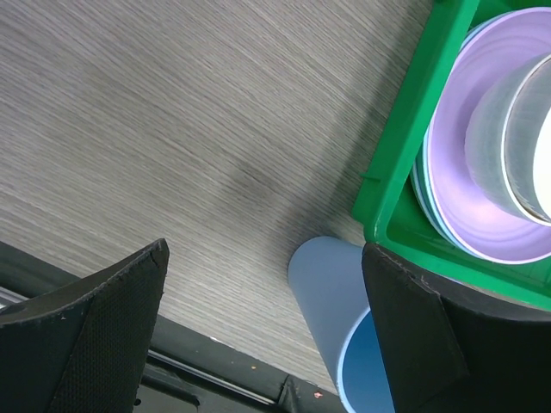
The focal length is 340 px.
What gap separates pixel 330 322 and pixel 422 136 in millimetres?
137

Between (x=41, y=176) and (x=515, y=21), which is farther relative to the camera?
(x=515, y=21)

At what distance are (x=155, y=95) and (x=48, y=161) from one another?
8.4cm

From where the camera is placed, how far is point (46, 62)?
0.702 ft

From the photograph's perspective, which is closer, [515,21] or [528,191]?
[528,191]

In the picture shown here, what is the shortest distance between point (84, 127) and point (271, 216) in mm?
147

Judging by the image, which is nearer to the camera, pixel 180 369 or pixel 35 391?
pixel 35 391

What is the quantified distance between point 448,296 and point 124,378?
0.098 meters

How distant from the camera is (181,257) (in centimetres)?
25.9

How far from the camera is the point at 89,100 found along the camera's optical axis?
224mm

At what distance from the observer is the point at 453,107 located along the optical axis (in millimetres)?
272

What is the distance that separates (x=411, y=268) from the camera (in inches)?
4.32

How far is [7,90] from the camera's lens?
0.694 feet

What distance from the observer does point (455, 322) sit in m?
0.077

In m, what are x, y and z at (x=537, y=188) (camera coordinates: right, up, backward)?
(0.152, 0.012, -0.194)

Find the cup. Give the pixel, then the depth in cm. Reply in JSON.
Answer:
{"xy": [331, 310], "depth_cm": 17.8}

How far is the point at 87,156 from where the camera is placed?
230mm

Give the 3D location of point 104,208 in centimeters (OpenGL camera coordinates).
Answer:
(-12.2, 0.0, -23.9)
